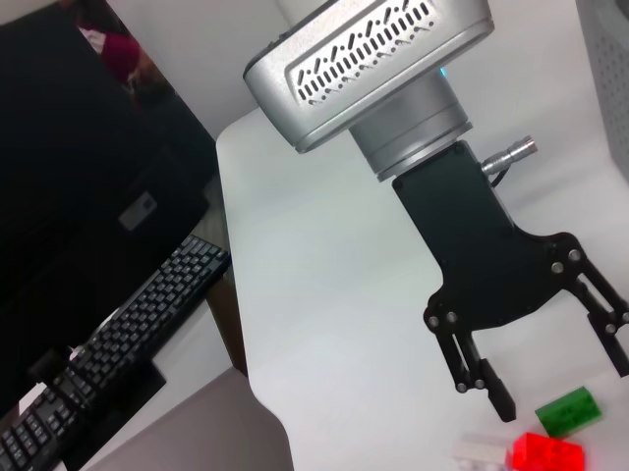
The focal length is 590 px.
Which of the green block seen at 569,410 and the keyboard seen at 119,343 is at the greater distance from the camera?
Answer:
The keyboard.
